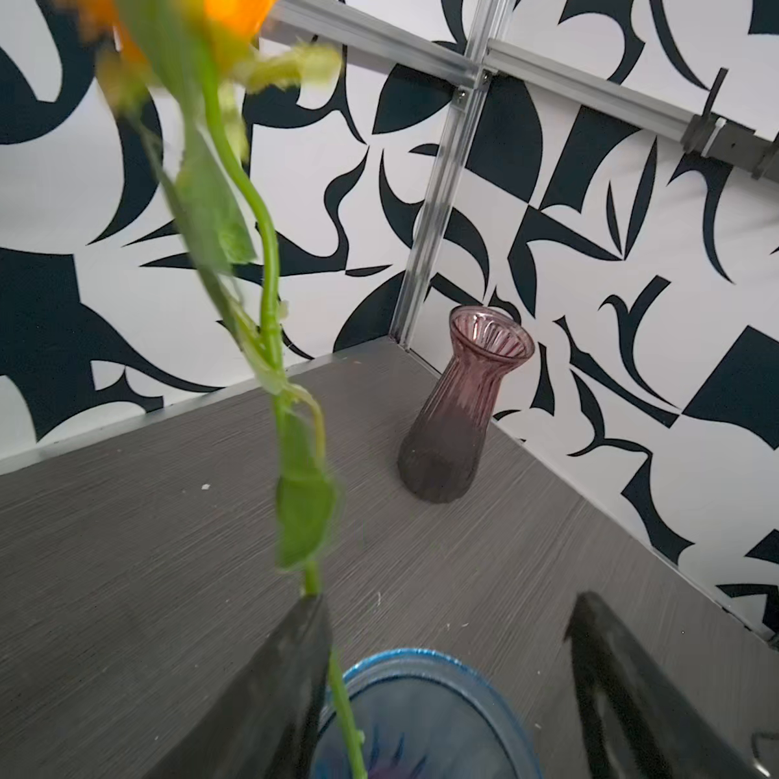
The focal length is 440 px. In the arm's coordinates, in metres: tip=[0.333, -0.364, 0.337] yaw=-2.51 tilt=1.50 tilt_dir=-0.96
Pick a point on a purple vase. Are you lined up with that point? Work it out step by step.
Purple vase: pixel (441, 450)
Spot straight below the gripper: below the image
Offset right in the image ~ 0.074 m
Offset up in the image ~ 0.341 m
Image right, in the arm's axes = (cos(yaw), sin(yaw)) = (cos(-2.51), sin(-2.51)) = (-0.807, -0.590)
Image up, in the arm's axes = (-sin(yaw), cos(yaw)) = (0.590, -0.807)
Move = offset right * image right + offset up * image up = 0.074 * (-0.807, -0.590) + 0.341 * (0.590, -0.807) = (0.141, -0.319) m
New position = tip + move = (0.333, -0.364) + (0.141, -0.319) = (0.474, -0.683) m
Length of the move = sqrt(0.141**2 + (-0.319)**2) = 0.349 m
Lined up (within 0.02 m)? 0.349 >= 0.02, so no
